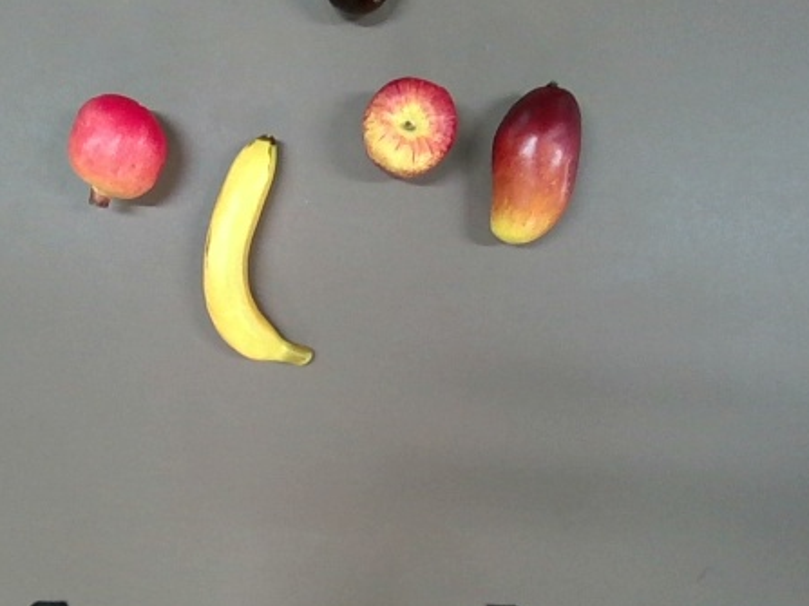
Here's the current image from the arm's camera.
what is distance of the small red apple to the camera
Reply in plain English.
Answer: Close to 52.4 cm.
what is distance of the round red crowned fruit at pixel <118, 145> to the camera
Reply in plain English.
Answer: Close to 53.5 cm.
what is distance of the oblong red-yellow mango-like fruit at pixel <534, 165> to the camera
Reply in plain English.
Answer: Close to 53.1 cm.
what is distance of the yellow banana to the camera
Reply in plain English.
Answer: Close to 57.5 cm.
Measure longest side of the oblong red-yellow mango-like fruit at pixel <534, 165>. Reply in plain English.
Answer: 11.3 cm end to end.
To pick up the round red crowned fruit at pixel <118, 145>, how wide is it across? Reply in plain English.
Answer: Probably around 7.8 cm.
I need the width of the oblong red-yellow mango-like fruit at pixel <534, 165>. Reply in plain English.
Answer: Maybe 6.5 cm.
